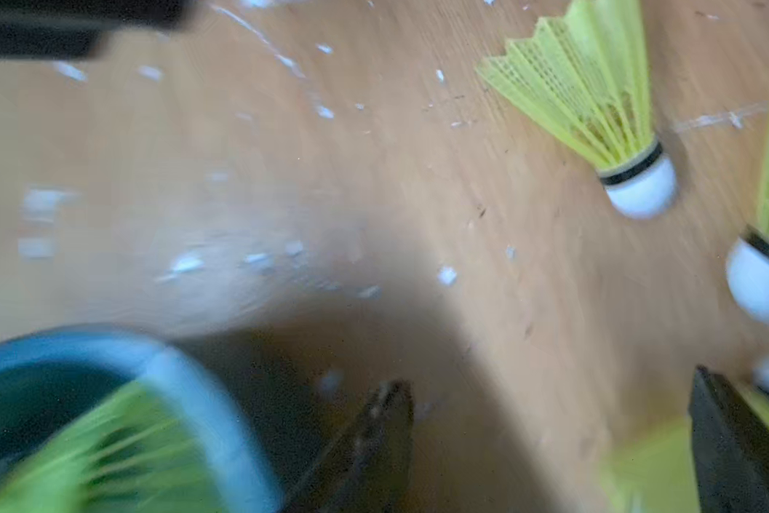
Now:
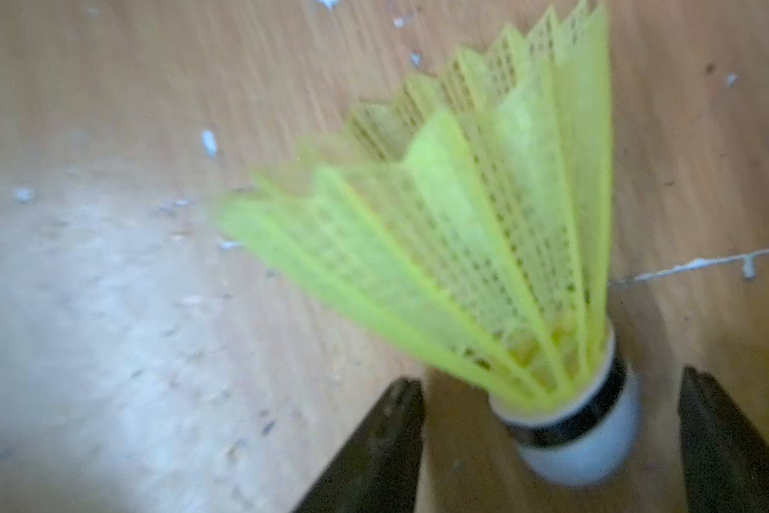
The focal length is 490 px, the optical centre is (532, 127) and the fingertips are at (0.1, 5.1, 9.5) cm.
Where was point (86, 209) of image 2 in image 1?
[388, 112]
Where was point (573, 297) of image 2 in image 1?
[632, 92]
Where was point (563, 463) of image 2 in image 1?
[628, 197]
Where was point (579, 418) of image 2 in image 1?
[635, 168]
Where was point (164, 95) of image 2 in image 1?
[417, 55]
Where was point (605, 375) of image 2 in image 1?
[651, 149]
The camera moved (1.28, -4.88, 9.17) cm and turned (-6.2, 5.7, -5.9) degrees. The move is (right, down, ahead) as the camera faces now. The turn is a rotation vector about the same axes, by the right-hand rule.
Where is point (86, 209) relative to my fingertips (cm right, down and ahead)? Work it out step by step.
Same point in image 1: (388, 112)
Lens distortion: small
Corrected for the turn = (388, 112) rotated by (6.2, -5.7, 5.9) degrees = (337, 39)
Shift in x = 337 − 86 = 251 px
Pixels from centre = 337 − 532 = -195 px
Depth = (focal length × move right − pixels from centre × move ahead) ÷ shift = (490 × 1.28 − (-195) × 9.17) ÷ 251 = (627.2 − (-1788.15)) ÷ 251 = 2415.35 ÷ 251 = 9.6 cm
Right of the camera = (x − centre x) × depth ÷ focal length = (86 − 532) × 9.6 ÷ 490 = -8.7 cm
Down from the camera = (y − centre y) × depth ÷ focal length = (209 − 127) × 9.6 ÷ 490 = 1.6 cm
Offset = (right, down, depth) − fingertips = (-8.7, 1.6, 9.6) − (0.1, 5.1, 9.5) = (-8.8, -3.5, 0.1) cm
Between the fingers? no
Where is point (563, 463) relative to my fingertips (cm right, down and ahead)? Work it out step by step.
Same point in image 1: (628, 197)
Lens distortion: small
Corrected for the turn = (628, 197) rotated by (6.2, -5.7, 5.9) degrees = (573, 150)
Shift in y = 150 − 463 = -313 px
Pixels from centre = 150 − 127 = 23 px
Depth = (focal length × move down − pixels from centre × move ahead) ÷ shift = (490 × (-4.88) − 23 × 9.17) ÷ (-313) = (-2391.2 − 210.91) ÷ (-313) = -2602.11 ÷ (-313) = 8.3 cm
Right of the camera ≈ 0.5 cm
Down from the camera ≈ 5.3 cm
Offset = (right, down, depth) − fingertips = (0.5, 5.3, 8.3) − (0.1, 5.1, 9.5) = (0.4, 0.2, -1.2) cm
Between the fingers? yes
